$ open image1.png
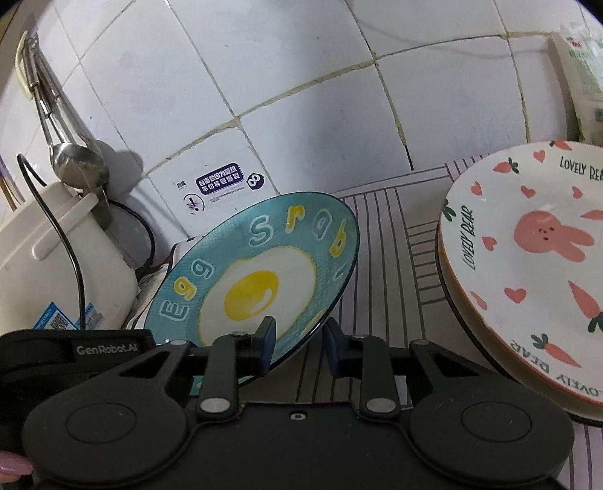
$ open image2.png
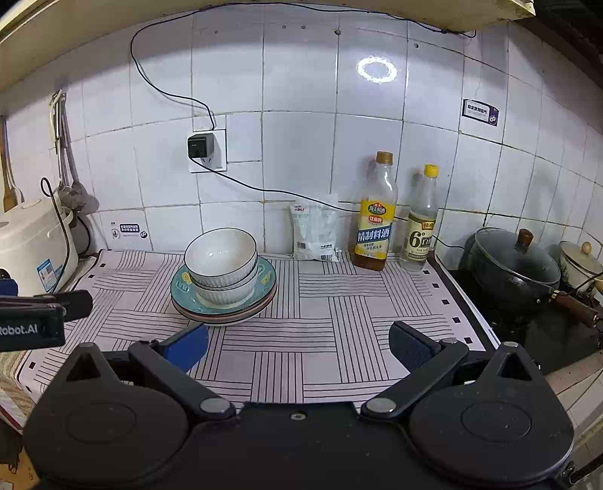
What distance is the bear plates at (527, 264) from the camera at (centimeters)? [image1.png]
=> 11.5 centimeters.
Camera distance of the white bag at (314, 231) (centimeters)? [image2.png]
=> 61.5 centimeters.
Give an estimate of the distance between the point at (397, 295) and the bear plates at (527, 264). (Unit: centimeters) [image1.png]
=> 8.5 centimeters.
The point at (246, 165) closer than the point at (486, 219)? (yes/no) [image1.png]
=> No.
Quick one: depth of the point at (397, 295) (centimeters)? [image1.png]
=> 17.1 centimeters.
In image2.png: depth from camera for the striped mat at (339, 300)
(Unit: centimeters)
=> 53.7 centimeters.
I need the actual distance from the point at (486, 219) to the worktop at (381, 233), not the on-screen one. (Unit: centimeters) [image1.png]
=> 9.2 centimeters.
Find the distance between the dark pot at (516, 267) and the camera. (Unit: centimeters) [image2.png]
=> 46.3 centimeters.
